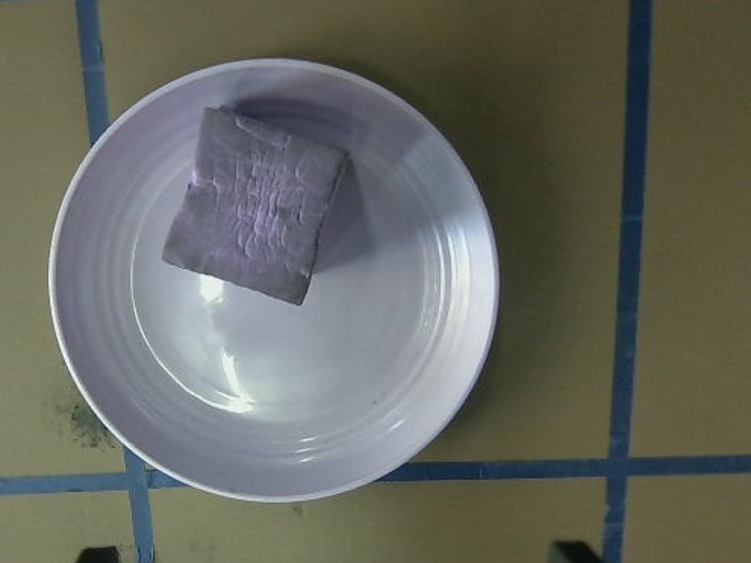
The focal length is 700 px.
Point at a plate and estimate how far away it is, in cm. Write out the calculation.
Pixel: (255, 397)
Edge pixels: (49, 279), (497, 279)
Size in pixels = 497 - 49 = 448 px
Actual size ≈ 19.9 cm
Distance = focal length × actual size / size in pixels = 700 × 19.9 / 448 = 31.1 cm
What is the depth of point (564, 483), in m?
0.348
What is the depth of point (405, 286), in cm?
32.8
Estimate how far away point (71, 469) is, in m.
0.363
